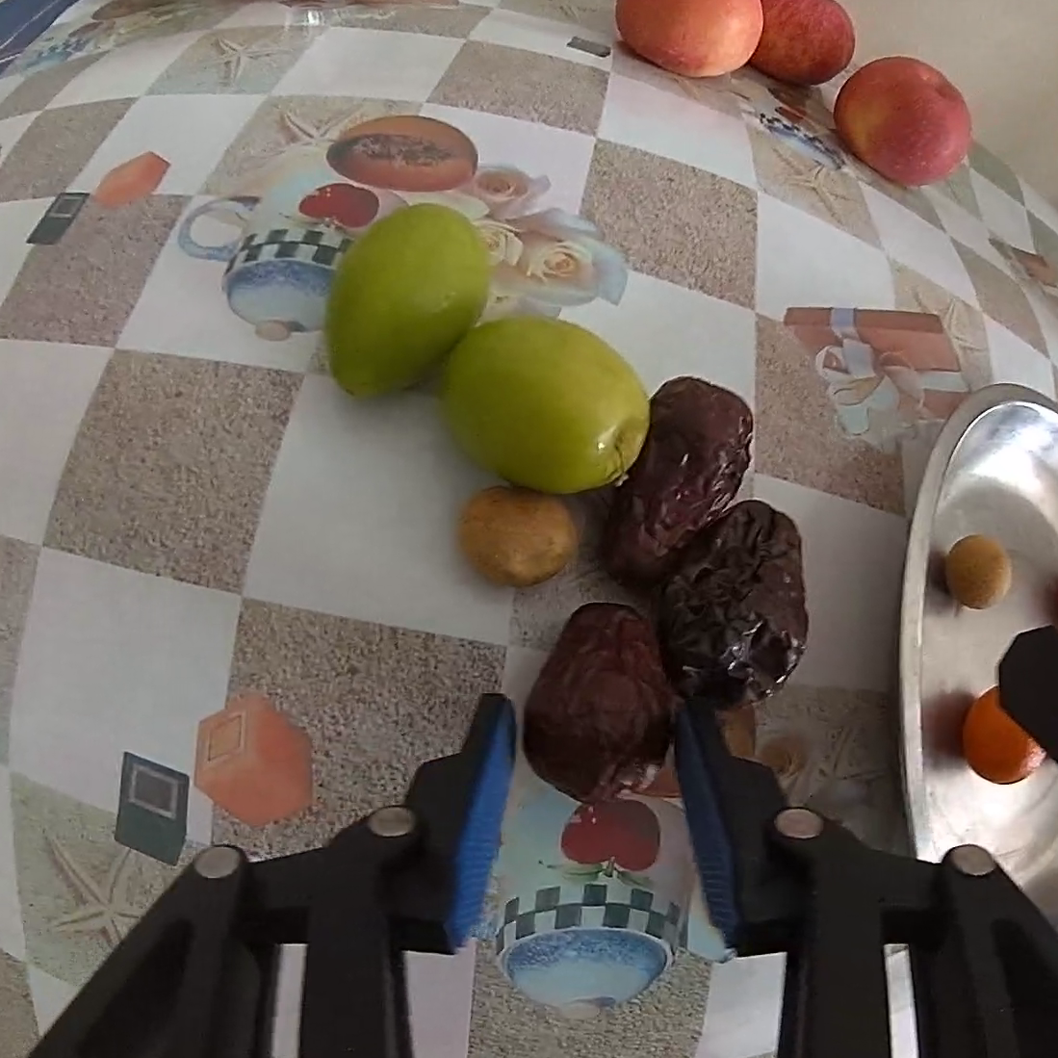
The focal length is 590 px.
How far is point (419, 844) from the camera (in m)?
0.074
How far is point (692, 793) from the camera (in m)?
0.101
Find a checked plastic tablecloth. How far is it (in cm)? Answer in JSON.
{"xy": [126, 491], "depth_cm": 11.9}
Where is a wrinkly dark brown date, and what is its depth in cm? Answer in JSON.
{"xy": [598, 709], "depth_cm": 11.6}
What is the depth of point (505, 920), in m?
0.123
